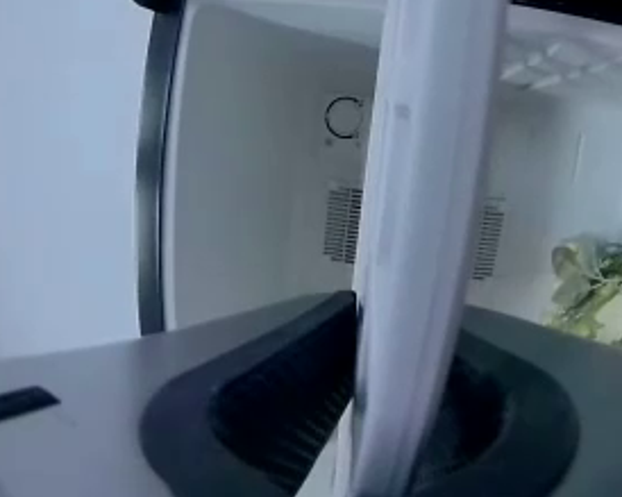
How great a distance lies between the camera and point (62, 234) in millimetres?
813

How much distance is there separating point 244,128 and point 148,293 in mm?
127

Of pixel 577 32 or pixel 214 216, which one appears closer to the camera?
pixel 577 32

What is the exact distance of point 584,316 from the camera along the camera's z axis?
24.3 centimetres

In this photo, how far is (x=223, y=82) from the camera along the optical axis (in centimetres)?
19.3

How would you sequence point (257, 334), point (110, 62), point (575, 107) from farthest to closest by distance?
point (110, 62) → point (575, 107) → point (257, 334)

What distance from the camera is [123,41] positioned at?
0.586 meters

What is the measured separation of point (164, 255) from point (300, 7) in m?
0.159

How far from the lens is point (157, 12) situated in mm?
155

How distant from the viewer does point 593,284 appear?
235 mm

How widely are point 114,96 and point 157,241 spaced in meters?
0.618

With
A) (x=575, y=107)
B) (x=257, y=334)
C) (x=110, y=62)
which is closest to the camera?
(x=257, y=334)

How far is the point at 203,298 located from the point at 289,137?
0.176m

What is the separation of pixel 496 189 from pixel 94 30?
0.827 metres

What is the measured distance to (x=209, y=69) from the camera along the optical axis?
0.178 m

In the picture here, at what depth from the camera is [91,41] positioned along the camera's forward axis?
607 mm

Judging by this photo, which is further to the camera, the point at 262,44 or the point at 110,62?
the point at 110,62

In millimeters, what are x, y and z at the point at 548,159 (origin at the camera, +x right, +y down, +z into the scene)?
(251, -80, 303)

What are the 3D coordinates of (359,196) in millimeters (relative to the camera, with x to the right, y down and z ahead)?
(52, -55, 368)

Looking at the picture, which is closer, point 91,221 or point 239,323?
point 239,323

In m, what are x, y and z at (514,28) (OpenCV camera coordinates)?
(0.094, -0.097, 0.117)

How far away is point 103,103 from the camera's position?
65.1 cm
